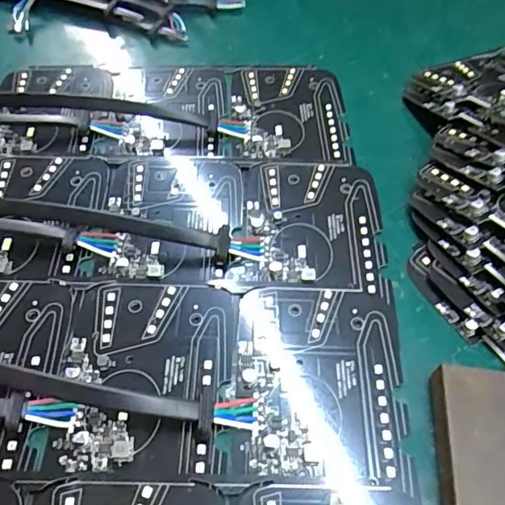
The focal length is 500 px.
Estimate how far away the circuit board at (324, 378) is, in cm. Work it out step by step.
Opposite edges: (320, 288), (320, 504)
Physical span ≈ 10.2 cm
Span in the image = 504 - 288 = 216 px
Depth = focal length * physical span / span in the image = 500 * 10.2 / 216 = 23.6 cm
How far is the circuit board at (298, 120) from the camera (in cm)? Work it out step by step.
Opposite edges: (231, 113), (344, 113)
Physical span ≈ 7.7 cm
Span in the image = 344 - 231 = 113 px
Depth = focal length * physical span / span in the image = 500 * 7.7 / 113 = 34.1 cm
